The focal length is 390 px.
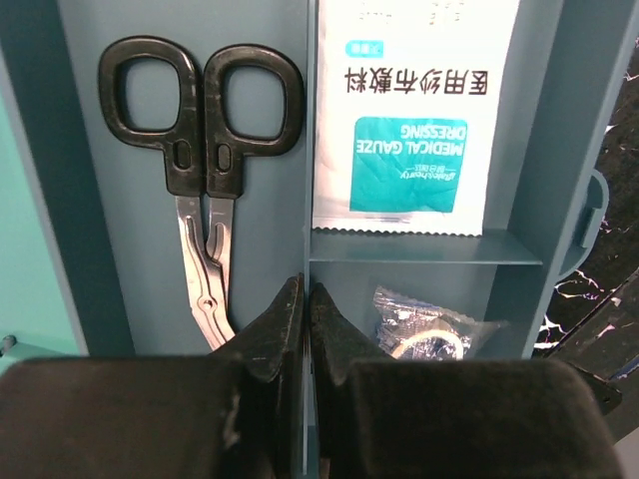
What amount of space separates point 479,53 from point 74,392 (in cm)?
13.3

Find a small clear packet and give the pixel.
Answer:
(423,329)

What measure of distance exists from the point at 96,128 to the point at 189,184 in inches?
1.43

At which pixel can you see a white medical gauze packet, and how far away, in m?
[414, 130], 0.126 m

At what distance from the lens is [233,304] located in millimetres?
162

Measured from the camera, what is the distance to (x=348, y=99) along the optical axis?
124mm

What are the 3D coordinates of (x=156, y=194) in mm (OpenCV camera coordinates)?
(-57, -18, 143)

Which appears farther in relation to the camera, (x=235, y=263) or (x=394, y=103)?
(x=235, y=263)

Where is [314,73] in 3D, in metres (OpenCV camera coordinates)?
(0.001, -0.049, 0.114)

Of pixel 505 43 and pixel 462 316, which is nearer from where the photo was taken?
pixel 505 43

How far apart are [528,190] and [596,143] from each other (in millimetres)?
26

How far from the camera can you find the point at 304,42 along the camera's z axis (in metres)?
0.124

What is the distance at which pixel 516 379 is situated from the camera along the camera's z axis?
32 millimetres

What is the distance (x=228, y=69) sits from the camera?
0.407 ft

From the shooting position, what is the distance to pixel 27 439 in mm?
29

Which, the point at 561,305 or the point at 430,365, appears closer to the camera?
the point at 430,365

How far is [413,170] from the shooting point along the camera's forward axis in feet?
0.428

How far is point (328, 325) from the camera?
0.328ft
